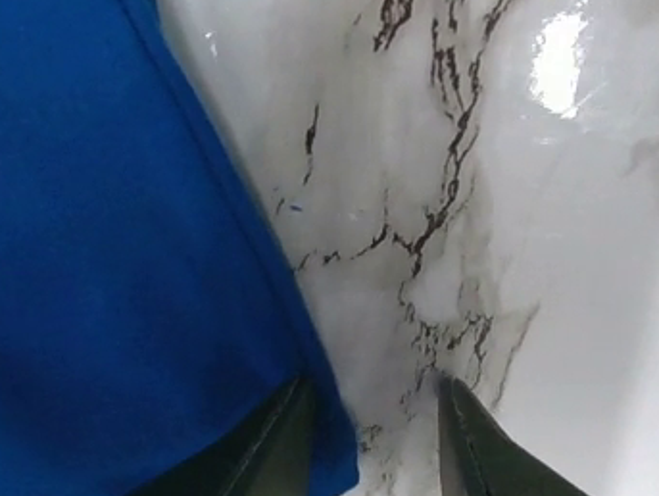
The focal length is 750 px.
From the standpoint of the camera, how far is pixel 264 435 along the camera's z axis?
0.361 ft

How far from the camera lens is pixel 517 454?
0.323 feet

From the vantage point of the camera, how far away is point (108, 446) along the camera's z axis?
15.3cm

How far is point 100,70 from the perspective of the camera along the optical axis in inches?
4.69

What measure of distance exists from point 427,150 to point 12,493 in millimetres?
110

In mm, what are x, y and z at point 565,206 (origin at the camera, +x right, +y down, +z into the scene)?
(42, -7, 130)

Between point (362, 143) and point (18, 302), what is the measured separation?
0.07 meters

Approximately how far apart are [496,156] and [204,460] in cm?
6.8

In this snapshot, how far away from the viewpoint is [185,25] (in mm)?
119

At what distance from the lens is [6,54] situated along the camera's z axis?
0.388 ft

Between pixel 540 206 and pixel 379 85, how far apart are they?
0.116ft

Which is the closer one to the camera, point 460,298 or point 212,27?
point 212,27

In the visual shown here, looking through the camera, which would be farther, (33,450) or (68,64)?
(33,450)

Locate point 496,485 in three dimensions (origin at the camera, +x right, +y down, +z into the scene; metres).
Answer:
(0.020, 0.029, 0.088)

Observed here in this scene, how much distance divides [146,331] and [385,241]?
0.153ft

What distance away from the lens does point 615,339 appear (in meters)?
0.14

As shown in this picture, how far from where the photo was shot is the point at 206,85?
124 millimetres

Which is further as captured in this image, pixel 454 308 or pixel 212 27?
pixel 454 308

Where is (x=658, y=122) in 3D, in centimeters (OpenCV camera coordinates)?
(5.5, -2.1, 12.2)

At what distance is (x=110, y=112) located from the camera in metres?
0.12

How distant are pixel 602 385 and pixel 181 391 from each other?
0.09 m
